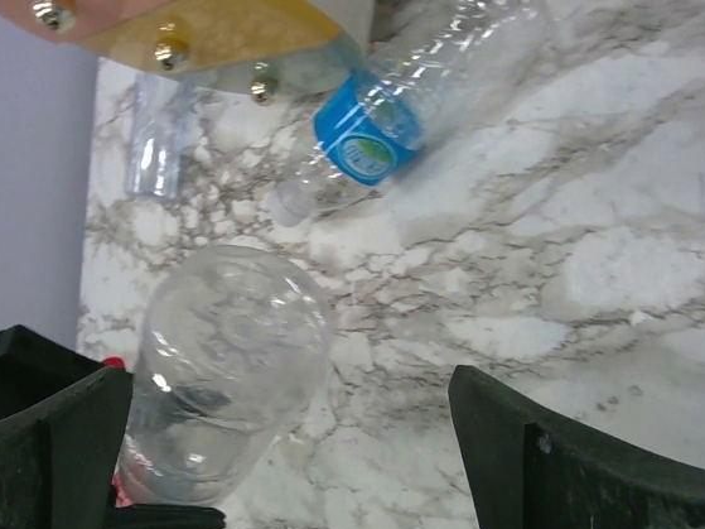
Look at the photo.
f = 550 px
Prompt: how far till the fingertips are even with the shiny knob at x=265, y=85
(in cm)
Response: 29.7 centimetres

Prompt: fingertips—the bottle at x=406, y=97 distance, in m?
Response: 0.253 metres

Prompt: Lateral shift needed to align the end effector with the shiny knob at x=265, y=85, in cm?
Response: left by 2.3 centimetres

